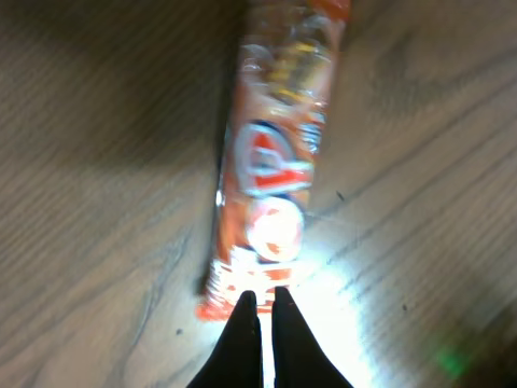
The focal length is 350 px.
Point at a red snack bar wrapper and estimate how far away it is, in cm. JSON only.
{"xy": [289, 50], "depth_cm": 16.0}
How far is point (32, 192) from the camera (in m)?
0.18
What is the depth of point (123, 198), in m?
0.19
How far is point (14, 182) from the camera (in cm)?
18.3
